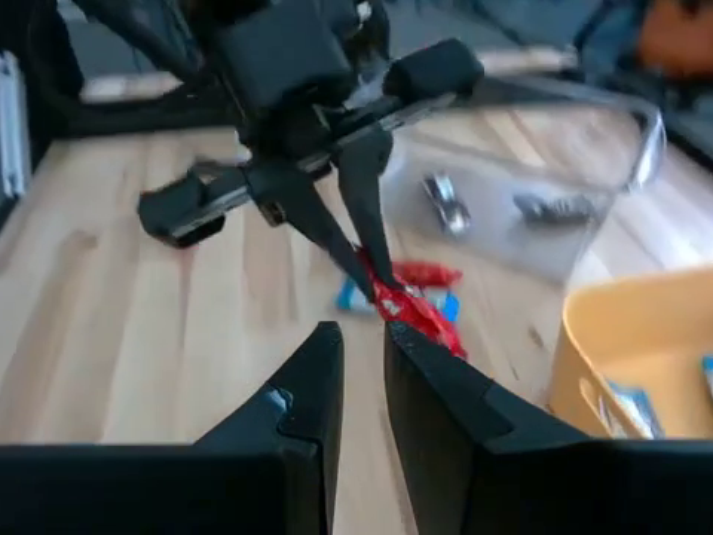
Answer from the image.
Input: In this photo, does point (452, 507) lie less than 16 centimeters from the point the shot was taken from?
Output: Yes.
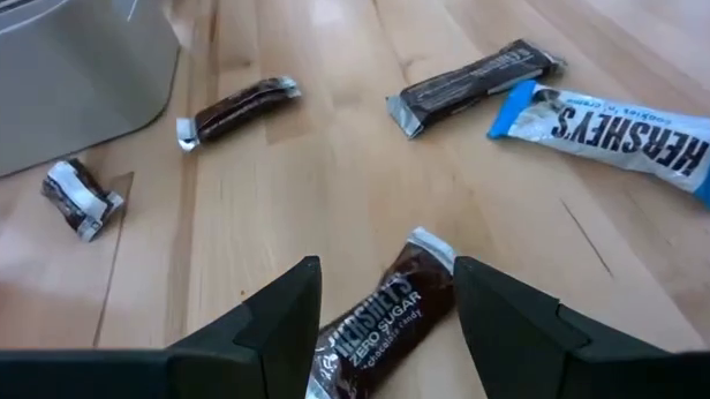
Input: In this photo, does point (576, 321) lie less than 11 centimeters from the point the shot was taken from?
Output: Yes.
